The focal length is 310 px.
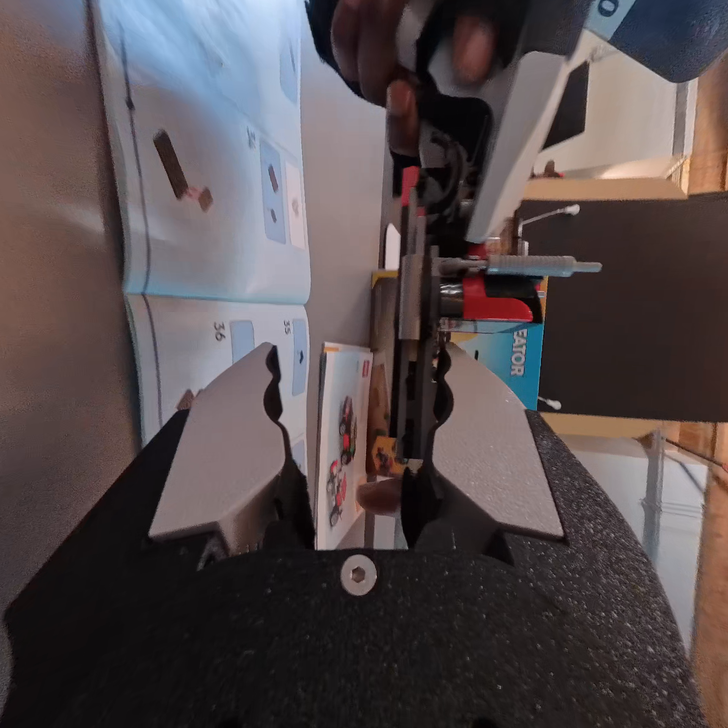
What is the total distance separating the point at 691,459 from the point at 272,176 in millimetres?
4999

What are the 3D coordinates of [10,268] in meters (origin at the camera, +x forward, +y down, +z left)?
(0.085, -0.027, 0.099)

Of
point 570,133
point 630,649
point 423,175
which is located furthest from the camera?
point 570,133

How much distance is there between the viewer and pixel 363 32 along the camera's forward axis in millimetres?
133

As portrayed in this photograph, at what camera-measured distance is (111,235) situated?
108 millimetres

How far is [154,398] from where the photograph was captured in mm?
125

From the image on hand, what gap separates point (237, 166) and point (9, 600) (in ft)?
0.626

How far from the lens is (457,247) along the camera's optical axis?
4.84 inches

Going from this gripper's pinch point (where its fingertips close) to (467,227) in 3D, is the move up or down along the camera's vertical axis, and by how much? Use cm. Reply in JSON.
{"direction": "up", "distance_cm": 4.2}

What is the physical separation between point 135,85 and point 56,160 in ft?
0.151

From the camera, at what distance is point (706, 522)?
10.442 feet

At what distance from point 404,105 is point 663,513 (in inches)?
200.63

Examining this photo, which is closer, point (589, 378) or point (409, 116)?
point (409, 116)

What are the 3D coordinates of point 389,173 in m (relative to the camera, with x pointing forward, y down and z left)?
(0.418, -0.261, -0.035)

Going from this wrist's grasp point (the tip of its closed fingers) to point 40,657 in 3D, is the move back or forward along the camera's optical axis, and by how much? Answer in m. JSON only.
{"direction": "back", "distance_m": 0.101}

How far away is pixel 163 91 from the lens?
12.3 cm

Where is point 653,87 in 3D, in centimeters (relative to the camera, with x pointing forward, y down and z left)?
(349.8, -316.8, -332.0)

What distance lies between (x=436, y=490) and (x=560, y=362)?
42.2cm

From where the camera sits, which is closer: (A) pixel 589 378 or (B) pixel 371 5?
(B) pixel 371 5

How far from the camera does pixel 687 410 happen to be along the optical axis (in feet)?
1.322

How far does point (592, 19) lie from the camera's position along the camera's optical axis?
0.493ft

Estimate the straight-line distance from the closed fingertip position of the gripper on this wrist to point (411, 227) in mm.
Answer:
56

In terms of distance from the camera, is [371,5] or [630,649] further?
[371,5]

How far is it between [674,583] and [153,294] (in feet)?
17.989

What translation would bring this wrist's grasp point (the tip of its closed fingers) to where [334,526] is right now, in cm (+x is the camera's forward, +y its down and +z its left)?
(16.4, 17.3, 2.8)

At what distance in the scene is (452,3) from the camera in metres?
0.107

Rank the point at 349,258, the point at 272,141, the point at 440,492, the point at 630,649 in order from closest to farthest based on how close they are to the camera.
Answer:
the point at 630,649
the point at 440,492
the point at 272,141
the point at 349,258
